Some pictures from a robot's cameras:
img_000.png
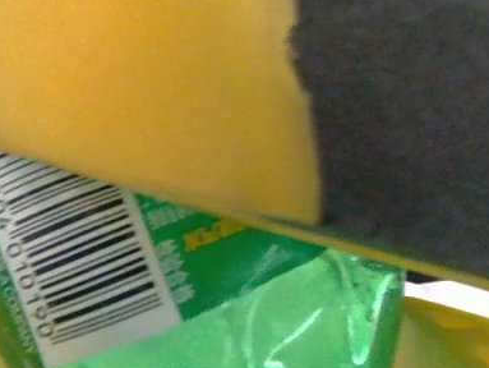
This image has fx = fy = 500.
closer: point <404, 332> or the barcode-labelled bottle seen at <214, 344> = barcode-labelled bottle seen at <214, 344>
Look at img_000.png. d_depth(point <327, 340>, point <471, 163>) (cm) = 3.5
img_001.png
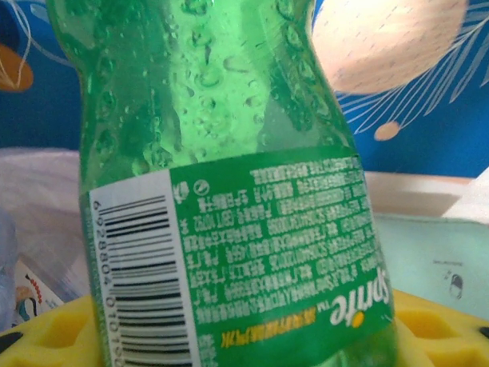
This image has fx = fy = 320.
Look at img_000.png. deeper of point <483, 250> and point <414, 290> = point <414, 290>
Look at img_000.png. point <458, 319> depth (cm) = 8.5
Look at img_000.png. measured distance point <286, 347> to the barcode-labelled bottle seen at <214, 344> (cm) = 0.9
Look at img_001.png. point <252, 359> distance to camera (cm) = 5.2
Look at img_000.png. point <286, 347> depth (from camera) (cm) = 6.3
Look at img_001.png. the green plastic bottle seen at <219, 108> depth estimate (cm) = 6.1
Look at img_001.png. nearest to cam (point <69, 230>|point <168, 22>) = point <168, 22>
